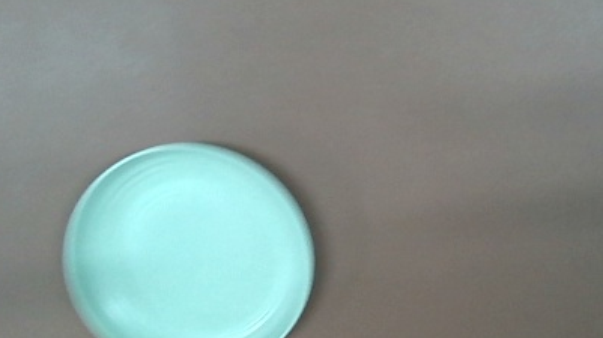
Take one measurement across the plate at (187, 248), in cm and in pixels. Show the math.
Real size ≈ 20.3 cm
Opposite edges: (63, 259), (313, 259)
Size in the image = 313 - 63 = 250 px
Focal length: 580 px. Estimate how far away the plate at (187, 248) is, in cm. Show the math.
Depth = focal length × real size / size in the image = 580 × 20.3 / 250 = 47.1 cm
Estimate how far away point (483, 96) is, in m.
0.483
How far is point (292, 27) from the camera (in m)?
0.464
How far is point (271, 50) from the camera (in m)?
0.467
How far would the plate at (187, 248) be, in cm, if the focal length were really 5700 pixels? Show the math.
Depth = focal length × real size / size in the image = 5700 × 20.3 / 250 = 462.8 cm
